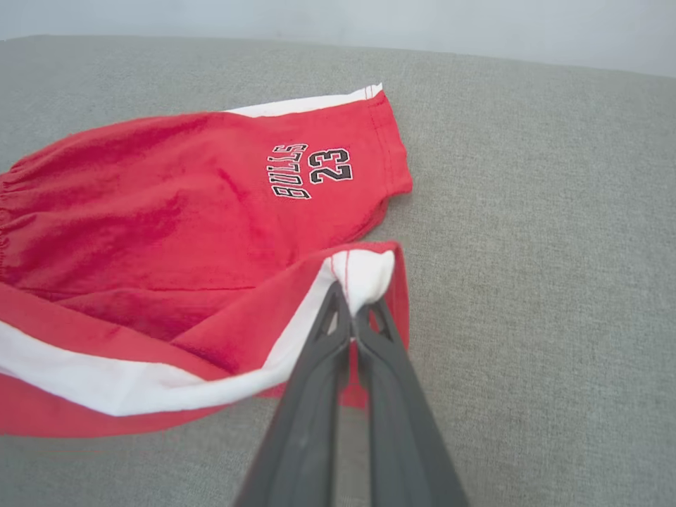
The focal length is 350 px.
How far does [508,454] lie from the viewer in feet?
0.540

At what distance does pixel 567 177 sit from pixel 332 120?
0.607 ft

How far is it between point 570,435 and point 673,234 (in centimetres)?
16.0

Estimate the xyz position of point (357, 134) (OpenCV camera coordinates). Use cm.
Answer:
(1.6, -9.3, 27.5)

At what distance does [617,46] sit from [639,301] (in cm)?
40.8

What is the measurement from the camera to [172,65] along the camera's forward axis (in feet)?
1.241

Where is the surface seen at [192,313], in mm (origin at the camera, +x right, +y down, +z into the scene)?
(-90, 37, 217)

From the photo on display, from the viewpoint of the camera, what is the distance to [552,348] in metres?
0.184

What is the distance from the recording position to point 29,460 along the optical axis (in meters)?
0.206

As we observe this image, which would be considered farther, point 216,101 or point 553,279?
point 216,101

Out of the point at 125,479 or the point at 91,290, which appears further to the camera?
the point at 91,290

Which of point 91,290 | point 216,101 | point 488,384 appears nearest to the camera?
point 488,384

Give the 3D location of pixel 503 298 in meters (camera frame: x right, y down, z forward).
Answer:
(0.101, 0.028, 0.201)

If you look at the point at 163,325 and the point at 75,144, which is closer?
the point at 163,325

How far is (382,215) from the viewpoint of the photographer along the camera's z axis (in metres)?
0.237

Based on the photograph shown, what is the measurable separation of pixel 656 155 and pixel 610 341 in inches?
6.76

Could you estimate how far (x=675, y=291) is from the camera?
191mm

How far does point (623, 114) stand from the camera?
0.905 feet

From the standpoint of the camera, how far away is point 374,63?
35.0 cm

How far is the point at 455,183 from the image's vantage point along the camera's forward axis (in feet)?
0.814

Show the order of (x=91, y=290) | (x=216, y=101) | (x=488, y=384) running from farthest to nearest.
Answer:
(x=216, y=101)
(x=91, y=290)
(x=488, y=384)

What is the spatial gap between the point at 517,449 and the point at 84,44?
0.597m

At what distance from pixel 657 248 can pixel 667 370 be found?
3.23 inches
